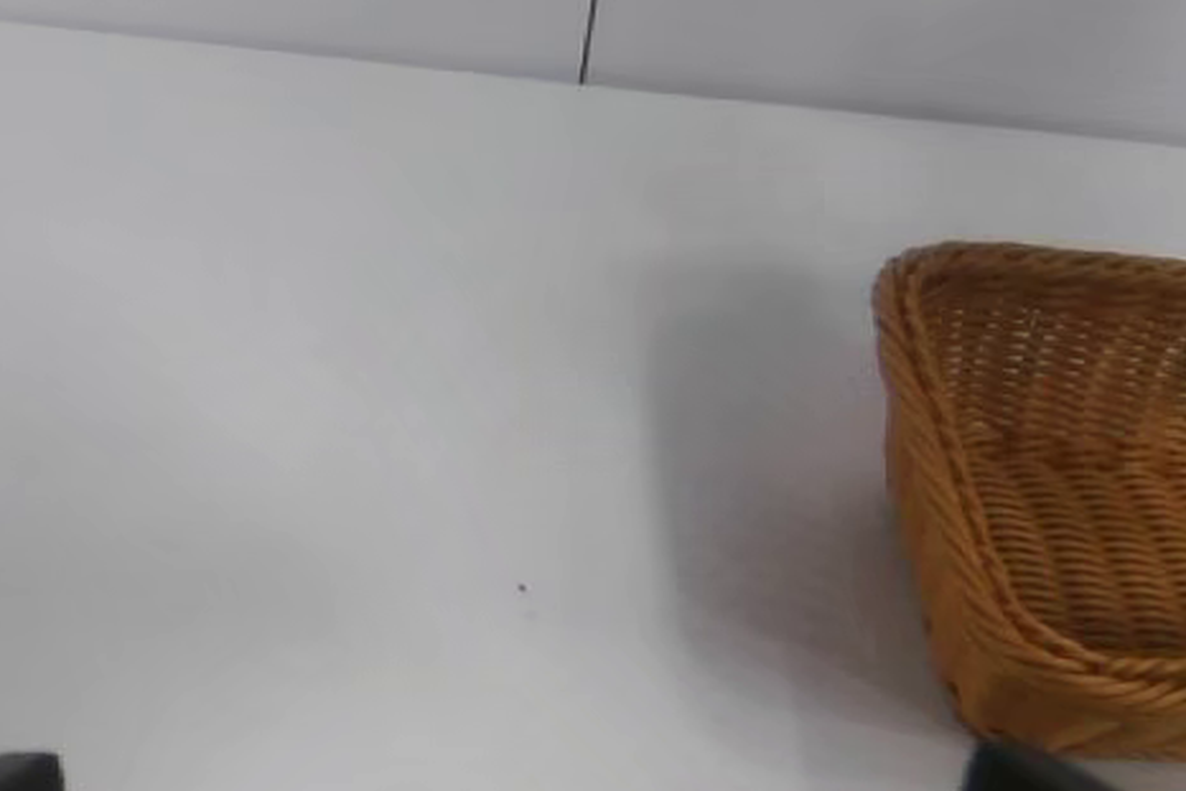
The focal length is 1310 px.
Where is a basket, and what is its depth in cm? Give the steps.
Pixel: (1110, 420)
Edge pixels: (1102, 255), (1102, 754)
Size in the image = 754 - 255 = 499 px
Real size ≈ 17.8 cm
Distance from the camera = focal length · real size / size in the image = 1310 · 17.8 / 499 = 46.7 cm
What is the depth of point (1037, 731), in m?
0.41
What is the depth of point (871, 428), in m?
0.53
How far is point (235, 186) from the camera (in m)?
0.58
